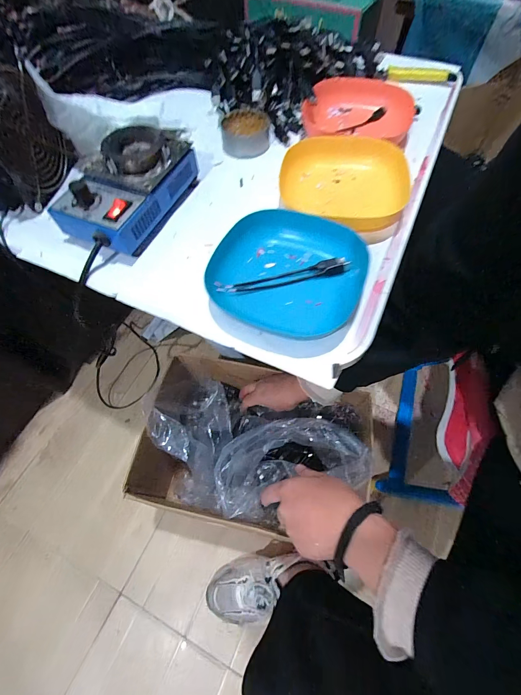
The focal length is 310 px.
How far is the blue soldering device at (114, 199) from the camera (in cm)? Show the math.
Endpoints: (174, 131), (83, 241)
True span ≈ 15.9 cm
Span in pixels = √((174 − 83)² + (241 − 131)²) = 143 px
Depth = focal length × true span ÷ span in pixels = 310 × 15.9 ÷ 143 = 34.5 cm
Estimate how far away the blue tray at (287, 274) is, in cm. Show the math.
Endpoints: (204, 274), (367, 274)
True span ≈ 15.9 cm
Span in pixels = 367 − 204 = 163 px
Depth = focal length × true span ÷ span in pixels = 310 × 15.9 ÷ 163 = 30.2 cm
